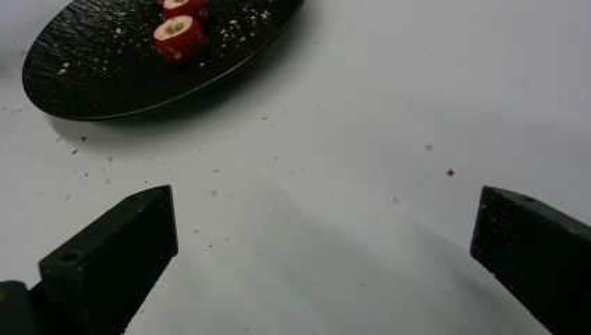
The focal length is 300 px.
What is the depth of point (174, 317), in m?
0.12
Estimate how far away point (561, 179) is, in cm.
11.8
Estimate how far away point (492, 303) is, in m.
0.10
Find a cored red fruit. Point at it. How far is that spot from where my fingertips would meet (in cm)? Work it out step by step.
Where the fingertips would meet: pixel (318, 190), depth ≈ 11.2 cm
Cored red fruit: pixel (179, 35), depth ≈ 17.8 cm
Ahead = object depth - fingertip depth = 17.8 - 11.2 = 6.6 cm
Right of the fingertips ≈ -7.7 cm
Down from the fingertips ≈ -8.7 cm
Straight-line distance = √(ahead² + right² + down²) = √(6.6² + (-7.7)² + (-8.7)²) = 13.4 cm
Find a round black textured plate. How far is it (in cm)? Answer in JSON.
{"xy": [99, 77], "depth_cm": 20.2}
